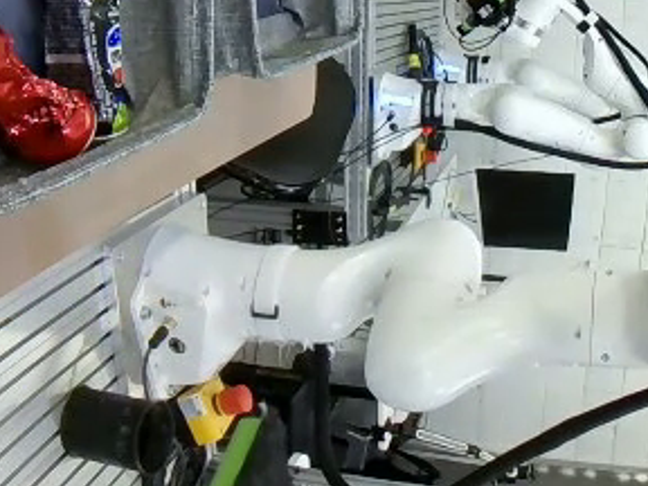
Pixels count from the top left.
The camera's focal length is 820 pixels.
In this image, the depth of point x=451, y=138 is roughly 2915 millimetres.
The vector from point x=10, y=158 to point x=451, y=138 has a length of 2526 millimetres.
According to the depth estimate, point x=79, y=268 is 869 millimetres from the camera.
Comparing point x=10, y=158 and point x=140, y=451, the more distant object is point x=140, y=451.
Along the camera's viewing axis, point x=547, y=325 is 806 millimetres out.
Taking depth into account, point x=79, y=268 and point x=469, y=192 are 2398 millimetres apart.
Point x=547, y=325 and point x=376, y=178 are 1361 millimetres apart.
